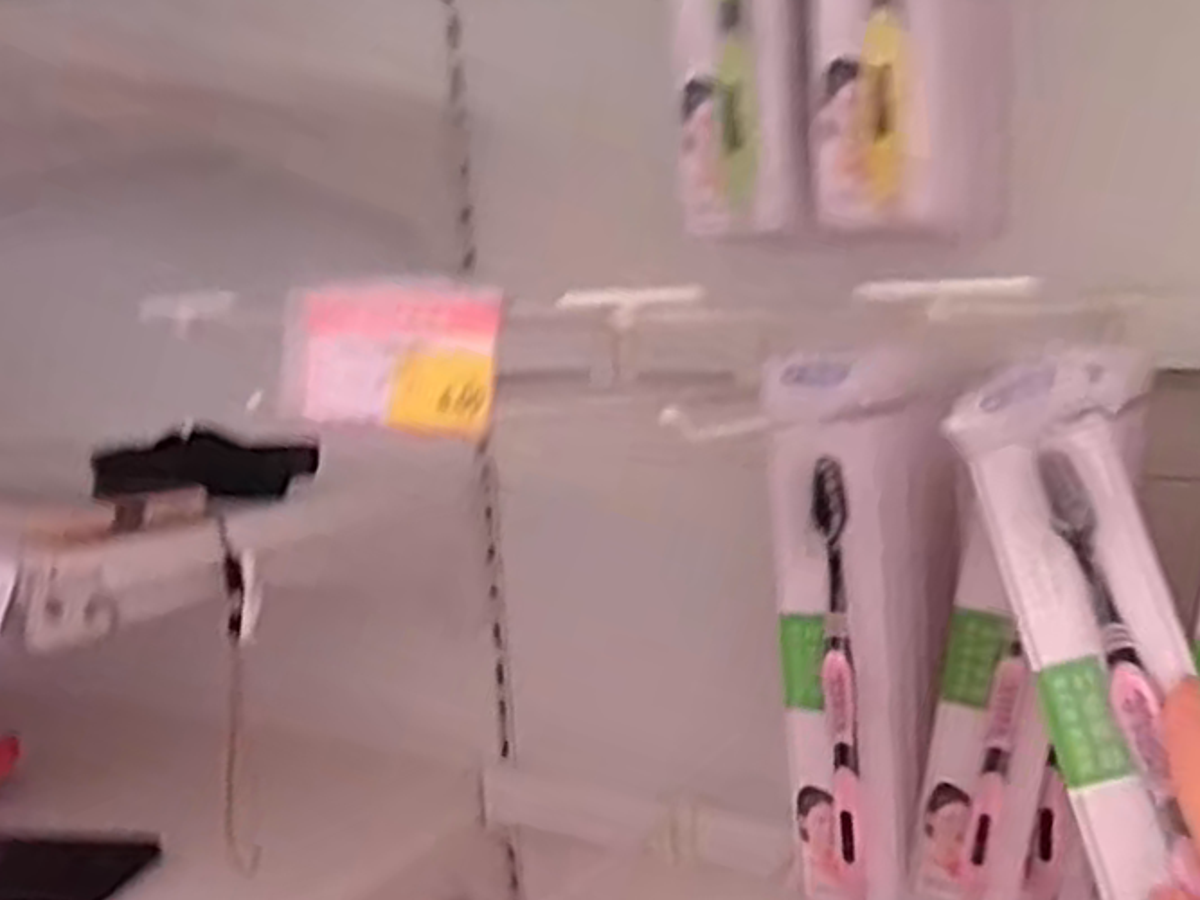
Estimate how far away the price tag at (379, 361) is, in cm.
34.8
